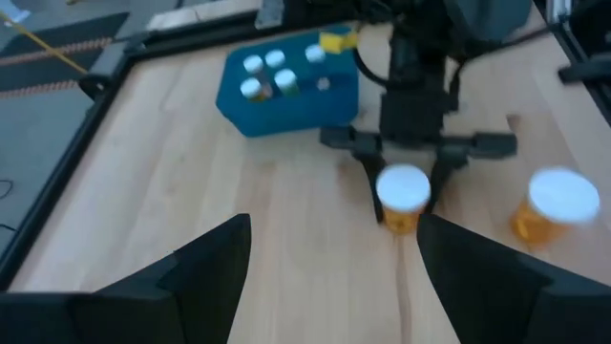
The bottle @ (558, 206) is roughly 4.9 centimeters across.
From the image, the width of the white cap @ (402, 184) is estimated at 4.6 centimeters.
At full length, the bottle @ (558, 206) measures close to 7.2 centimeters.
